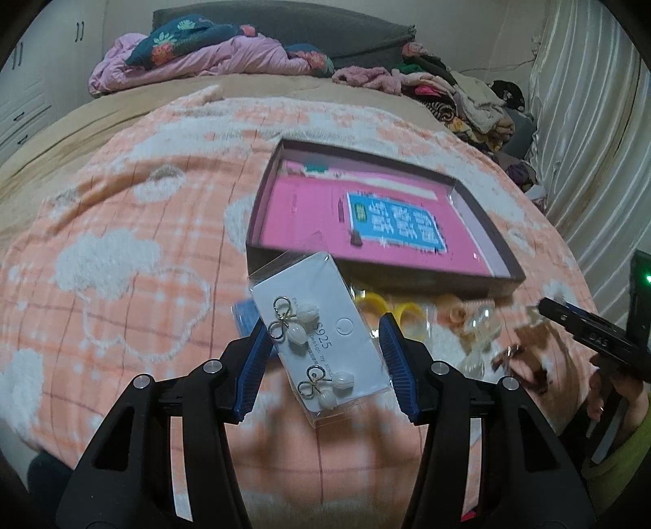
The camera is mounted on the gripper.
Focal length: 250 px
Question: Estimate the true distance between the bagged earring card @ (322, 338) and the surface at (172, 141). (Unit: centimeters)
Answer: 44.7cm

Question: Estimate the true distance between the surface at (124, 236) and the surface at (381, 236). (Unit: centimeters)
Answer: 28.2cm

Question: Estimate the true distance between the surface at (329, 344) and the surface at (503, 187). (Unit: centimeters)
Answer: 68.4cm

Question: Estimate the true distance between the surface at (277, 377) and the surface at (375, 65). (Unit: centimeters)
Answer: 214.8cm

